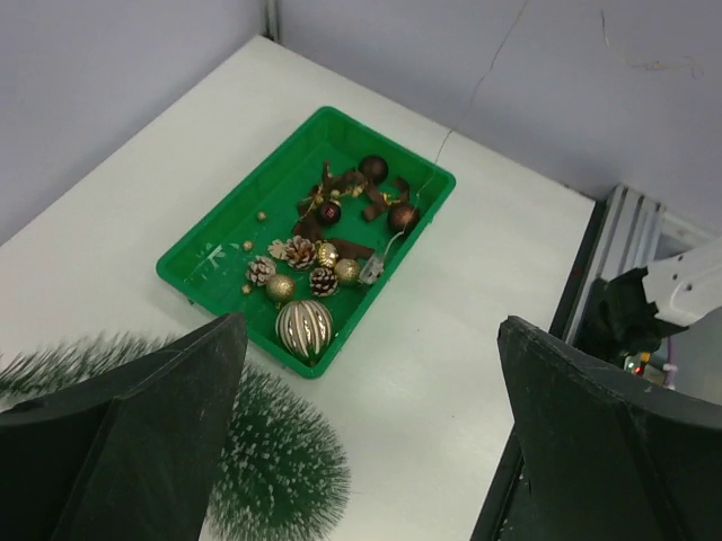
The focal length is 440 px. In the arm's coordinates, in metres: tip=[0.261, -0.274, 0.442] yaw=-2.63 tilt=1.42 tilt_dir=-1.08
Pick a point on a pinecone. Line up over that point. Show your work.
Pinecone: pixel (324, 282)
Going straight down, the gripper lands at: (330, 477)
Offset right in the image ≈ -0.020 m
Offset up in the image ≈ 0.232 m
Image right, in the arm's axes = (cos(yaw), sin(yaw)) = (cos(-2.63), sin(-2.63)) = (-0.872, -0.490)
Image up, in the arm's axes = (-sin(yaw), cos(yaw)) = (0.490, -0.872)
Move = offset right · image right + offset up · image up = -0.020 · (-0.872, -0.490) + 0.232 · (0.490, -0.872) = (0.131, -0.193) m
New position = tip + move = (0.261, -0.274) + (0.131, -0.193) = (0.392, -0.467) m
Distance to move = √(0.131² + (-0.193)²) = 0.233 m
Already lined up (within 0.02 m)? 0.233 ≥ 0.02, so no
